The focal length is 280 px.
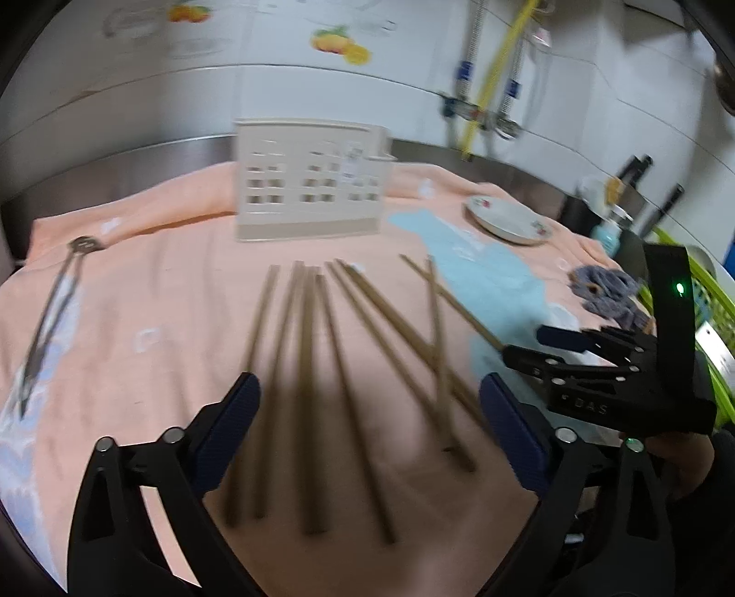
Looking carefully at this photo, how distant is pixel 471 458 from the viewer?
15.5 cm

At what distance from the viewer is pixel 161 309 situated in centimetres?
20.1

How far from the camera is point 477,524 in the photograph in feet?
0.386

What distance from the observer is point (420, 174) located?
0.491 metres

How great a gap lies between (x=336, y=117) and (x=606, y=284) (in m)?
0.520

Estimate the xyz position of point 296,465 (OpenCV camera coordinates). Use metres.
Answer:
(-0.042, 0.096, 0.137)

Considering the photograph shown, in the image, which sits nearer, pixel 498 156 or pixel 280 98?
pixel 280 98

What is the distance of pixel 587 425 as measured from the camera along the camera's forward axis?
6.98 inches

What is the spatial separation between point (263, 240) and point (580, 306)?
44.7 centimetres

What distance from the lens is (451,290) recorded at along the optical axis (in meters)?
0.305

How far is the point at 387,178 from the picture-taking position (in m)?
0.338

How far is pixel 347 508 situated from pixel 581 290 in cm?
43.4

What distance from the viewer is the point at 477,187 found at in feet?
1.791

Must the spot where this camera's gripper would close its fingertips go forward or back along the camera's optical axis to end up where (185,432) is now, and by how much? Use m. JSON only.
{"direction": "back", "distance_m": 0.066}

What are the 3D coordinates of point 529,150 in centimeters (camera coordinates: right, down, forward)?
(40.8, -37.4, 56.7)

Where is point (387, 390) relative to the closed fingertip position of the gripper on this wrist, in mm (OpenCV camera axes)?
(12, 31, 60)

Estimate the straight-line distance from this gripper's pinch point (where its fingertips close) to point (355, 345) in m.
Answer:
0.089

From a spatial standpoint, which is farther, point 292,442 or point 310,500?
point 292,442

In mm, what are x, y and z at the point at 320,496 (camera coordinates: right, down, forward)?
(-27, 109, 125)

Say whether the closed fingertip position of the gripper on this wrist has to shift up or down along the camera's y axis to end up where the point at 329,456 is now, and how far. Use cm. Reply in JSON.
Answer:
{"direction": "down", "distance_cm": 5.9}

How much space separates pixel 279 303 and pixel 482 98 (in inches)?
22.01

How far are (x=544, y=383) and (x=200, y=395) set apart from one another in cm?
22.6

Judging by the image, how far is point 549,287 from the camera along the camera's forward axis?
35.5 cm

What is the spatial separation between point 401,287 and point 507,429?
0.719ft

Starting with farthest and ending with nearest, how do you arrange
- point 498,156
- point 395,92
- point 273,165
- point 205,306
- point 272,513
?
point 498,156
point 395,92
point 273,165
point 205,306
point 272,513

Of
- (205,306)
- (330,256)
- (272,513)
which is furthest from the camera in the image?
(330,256)

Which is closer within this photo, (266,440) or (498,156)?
(266,440)
